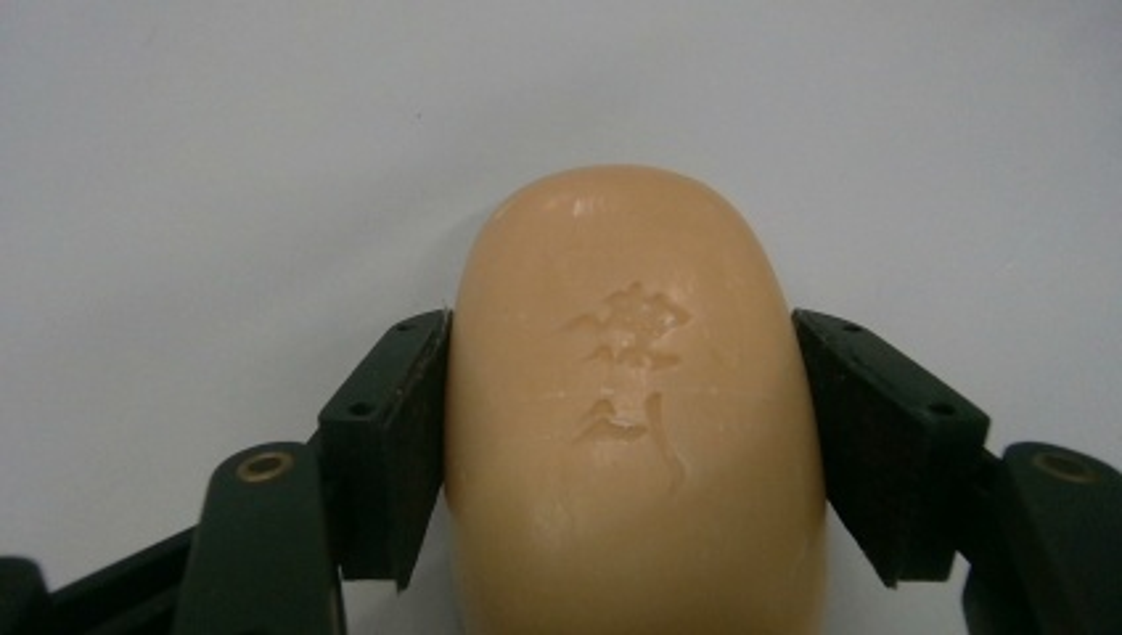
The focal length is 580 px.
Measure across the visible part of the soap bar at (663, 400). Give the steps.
Actual size ~ 4.9 cm
Edges: (448, 400), (808, 400)
Apparent size = 808 - 448 = 360 px
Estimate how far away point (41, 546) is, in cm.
9.9
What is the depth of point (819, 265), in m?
0.123
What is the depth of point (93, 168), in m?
0.133
